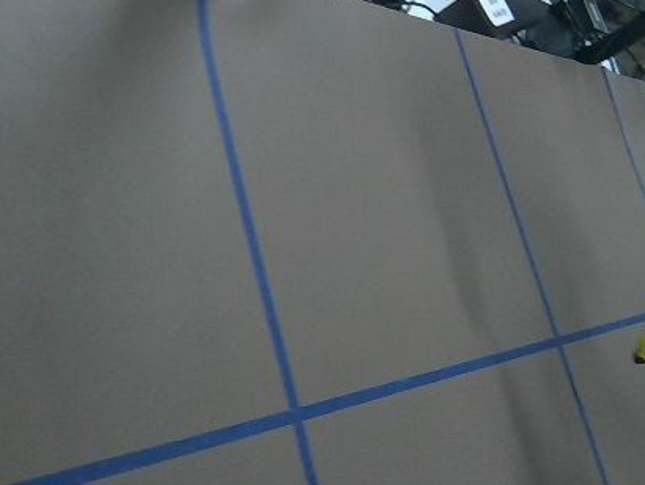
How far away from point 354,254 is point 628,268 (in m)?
0.532

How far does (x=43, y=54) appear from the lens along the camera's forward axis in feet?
1.588

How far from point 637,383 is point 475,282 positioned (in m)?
0.309

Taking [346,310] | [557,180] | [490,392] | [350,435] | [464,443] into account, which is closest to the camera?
[350,435]

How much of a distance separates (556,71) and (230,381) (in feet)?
2.532

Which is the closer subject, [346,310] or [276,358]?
[276,358]

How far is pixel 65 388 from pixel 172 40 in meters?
0.286

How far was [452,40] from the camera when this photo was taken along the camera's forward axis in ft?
2.885

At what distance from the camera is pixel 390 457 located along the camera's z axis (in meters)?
0.577

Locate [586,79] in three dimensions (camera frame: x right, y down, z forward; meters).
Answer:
(0.405, -0.251, 1.125)

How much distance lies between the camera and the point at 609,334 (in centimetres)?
89.3

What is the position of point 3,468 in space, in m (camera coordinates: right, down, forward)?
(-0.168, 0.119, 0.384)

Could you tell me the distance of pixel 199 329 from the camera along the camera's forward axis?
49.6 centimetres

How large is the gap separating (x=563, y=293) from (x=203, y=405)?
519 millimetres

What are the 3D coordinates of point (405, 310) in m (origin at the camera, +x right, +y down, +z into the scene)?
(0.073, 0.060, 0.649)

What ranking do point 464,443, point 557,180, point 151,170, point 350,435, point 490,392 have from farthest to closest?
point 557,180 > point 490,392 > point 464,443 > point 350,435 > point 151,170

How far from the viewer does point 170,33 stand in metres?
0.570

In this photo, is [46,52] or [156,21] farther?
[156,21]

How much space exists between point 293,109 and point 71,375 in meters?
0.313

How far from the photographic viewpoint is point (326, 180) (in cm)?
63.7

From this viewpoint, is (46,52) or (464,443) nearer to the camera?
(46,52)

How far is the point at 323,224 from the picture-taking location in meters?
0.616

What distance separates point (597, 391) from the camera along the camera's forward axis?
827 mm
